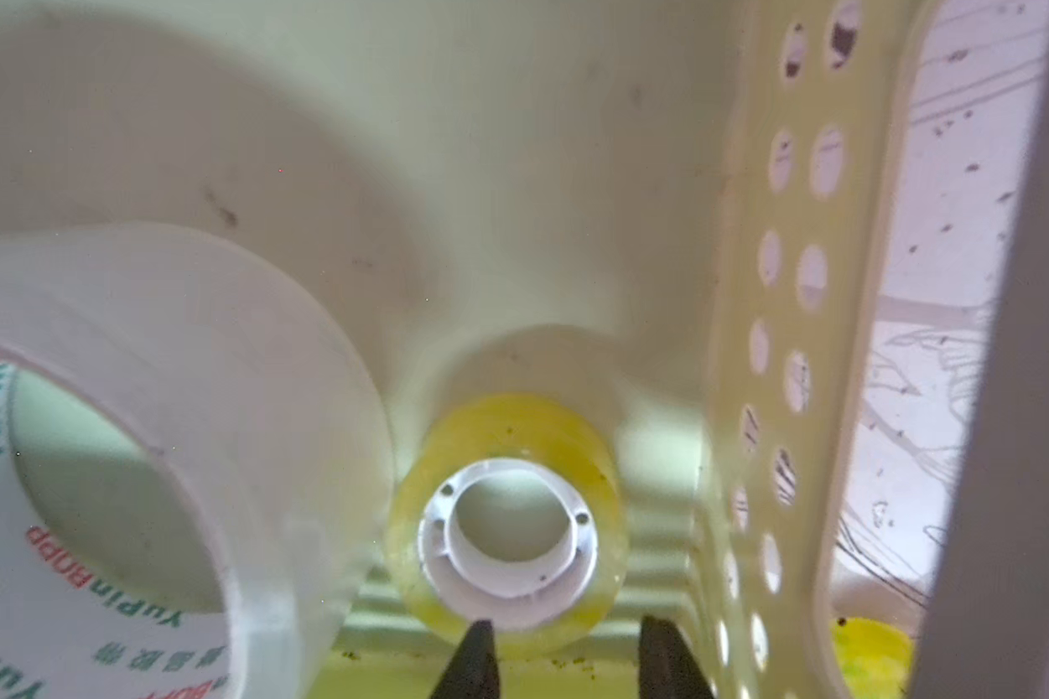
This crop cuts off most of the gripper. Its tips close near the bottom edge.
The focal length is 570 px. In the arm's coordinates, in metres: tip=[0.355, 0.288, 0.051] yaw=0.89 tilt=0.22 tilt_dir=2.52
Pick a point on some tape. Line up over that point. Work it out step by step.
Tape: at (506, 530)
Spot straight below the gripper: (577, 556)
Error right in the picture ≈ -0.017 m
Error up in the picture ≈ -0.002 m
Picture right, in the arm's axes = (cos(yaw), sin(yaw)) = (cos(0.89), sin(0.89)) = (0.629, 0.777)
Picture up, in the arm's axes = (-sin(yaw), cos(yaw)) = (-0.777, 0.629)
Move = error right × picture right + error up × picture up = -0.017 × (0.629, 0.777) + (-0.002) × (-0.777, 0.629) = (-0.009, -0.014) m
Goal = tip + move = (0.355, 0.288) + (-0.009, -0.014) = (0.346, 0.274) m
Length of the move = √((-0.009)² + (-0.014)²) = 0.017 m
Lined up before the move (within 0.02 m)? 0.017 < 0.02, so yes
